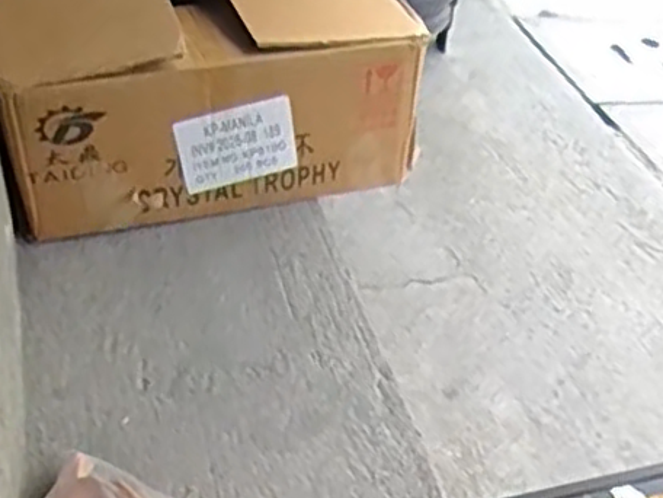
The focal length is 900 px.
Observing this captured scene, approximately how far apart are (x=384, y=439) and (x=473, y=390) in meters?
0.45

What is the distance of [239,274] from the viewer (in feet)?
4.01

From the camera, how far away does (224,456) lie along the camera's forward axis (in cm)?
100.6

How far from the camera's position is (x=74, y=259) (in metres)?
1.24

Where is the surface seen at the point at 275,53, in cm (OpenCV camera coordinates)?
(-7.3, -25.2, 116.4)

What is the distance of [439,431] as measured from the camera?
135.2cm

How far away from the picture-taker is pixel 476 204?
178.9cm

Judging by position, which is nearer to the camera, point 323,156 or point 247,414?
point 247,414

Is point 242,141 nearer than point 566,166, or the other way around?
point 242,141

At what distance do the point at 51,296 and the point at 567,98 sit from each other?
1379 millimetres

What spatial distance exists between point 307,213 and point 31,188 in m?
0.38

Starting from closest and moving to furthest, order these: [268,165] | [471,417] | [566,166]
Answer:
[268,165] → [471,417] → [566,166]

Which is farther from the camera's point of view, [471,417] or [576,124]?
[576,124]

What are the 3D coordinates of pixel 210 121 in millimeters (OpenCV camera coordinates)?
(-161, -167, 1187)

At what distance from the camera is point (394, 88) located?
1247 millimetres

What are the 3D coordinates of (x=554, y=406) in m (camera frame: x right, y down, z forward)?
(0.357, 0.253, 1.433)

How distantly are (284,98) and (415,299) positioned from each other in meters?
0.51

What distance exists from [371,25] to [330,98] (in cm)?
11.2

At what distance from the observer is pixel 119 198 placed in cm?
123.6

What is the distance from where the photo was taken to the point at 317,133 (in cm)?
125.7

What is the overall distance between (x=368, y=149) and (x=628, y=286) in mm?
635

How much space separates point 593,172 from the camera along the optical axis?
1903mm

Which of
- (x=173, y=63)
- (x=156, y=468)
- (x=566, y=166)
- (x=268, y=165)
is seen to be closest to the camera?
(x=156, y=468)
